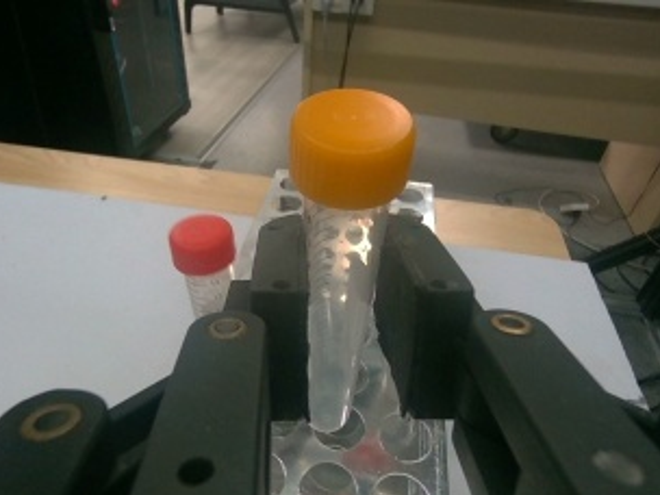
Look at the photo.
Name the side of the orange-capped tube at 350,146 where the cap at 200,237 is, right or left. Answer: Left
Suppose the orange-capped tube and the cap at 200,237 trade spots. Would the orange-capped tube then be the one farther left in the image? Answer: Yes
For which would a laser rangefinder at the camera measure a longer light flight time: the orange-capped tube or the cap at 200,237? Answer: The cap
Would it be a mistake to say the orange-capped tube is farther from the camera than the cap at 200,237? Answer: Yes
